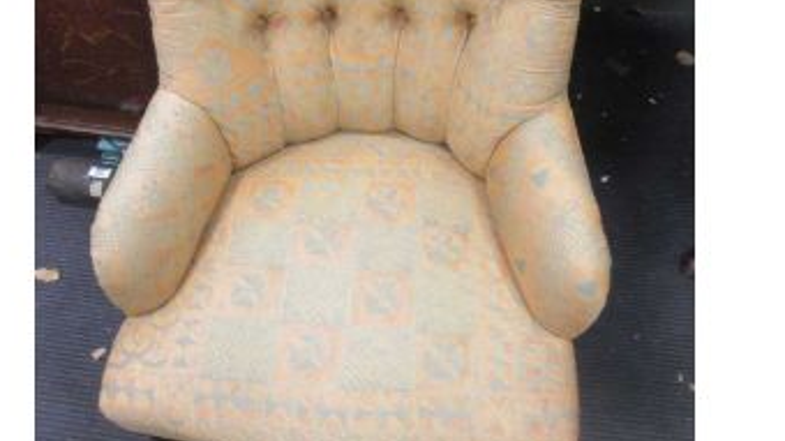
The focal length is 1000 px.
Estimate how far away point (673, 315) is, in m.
1.606
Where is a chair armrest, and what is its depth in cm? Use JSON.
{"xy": [550, 222], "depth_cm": 116.8}
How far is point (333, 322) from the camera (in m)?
1.198
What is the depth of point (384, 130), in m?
1.412
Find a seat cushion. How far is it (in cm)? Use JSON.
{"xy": [352, 329], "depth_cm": 119.2}
